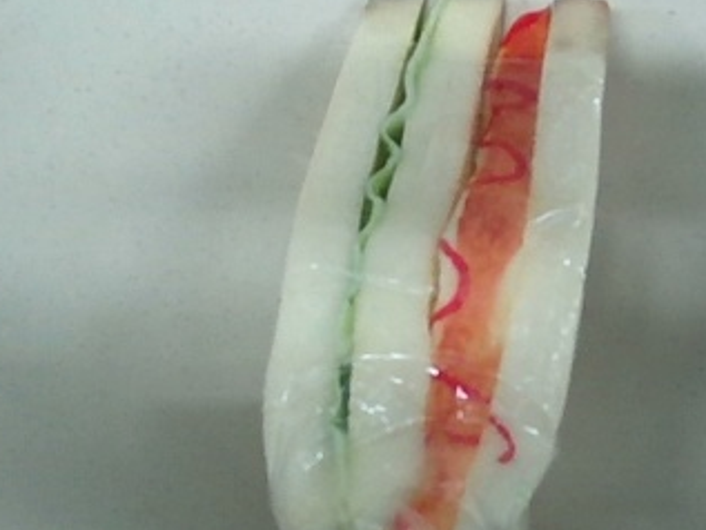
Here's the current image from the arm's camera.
* **the point at (x=499, y=459) distance from viewpoint (cm):** 12.0
* **the point at (x=408, y=7) distance from viewpoint (cm):** 16.5
* **the point at (x=553, y=519) range from camera (cm):** 21.2
* **the point at (x=664, y=368) range from camera (cm):** 19.3
* **the point at (x=473, y=439) depth estimate (cm):** 12.0
* **depth to the point at (x=620, y=168) (cm):** 17.7
* **viewer distance to the point at (x=350, y=72) (cm):** 15.3
